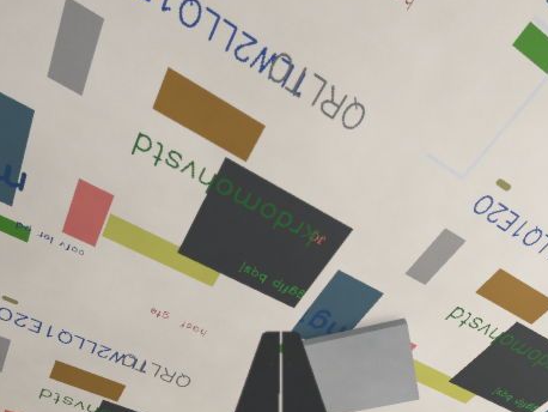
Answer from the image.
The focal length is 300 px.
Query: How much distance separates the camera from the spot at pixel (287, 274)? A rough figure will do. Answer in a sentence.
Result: In camera coordinates, the spot at pixel (287, 274) has a depth of 0.17 metres.
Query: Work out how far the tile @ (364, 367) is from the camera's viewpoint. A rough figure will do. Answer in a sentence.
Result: The camera is separated from the tile @ (364, 367) by 0.19 metres.
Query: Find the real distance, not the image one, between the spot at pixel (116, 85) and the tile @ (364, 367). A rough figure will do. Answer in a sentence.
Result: The spot at pixel (116, 85) and the tile @ (364, 367) are 0.21 metres apart.
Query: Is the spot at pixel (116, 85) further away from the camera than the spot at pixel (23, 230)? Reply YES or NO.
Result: NO
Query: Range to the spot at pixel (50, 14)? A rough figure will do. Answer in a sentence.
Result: Relative to the camera, the spot at pixel (50, 14) sits at a depth of 0.13 metres.
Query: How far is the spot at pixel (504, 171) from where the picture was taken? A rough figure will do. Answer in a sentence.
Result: The camera's distance to the spot at pixel (504, 171) comes out to 0.15 metres.
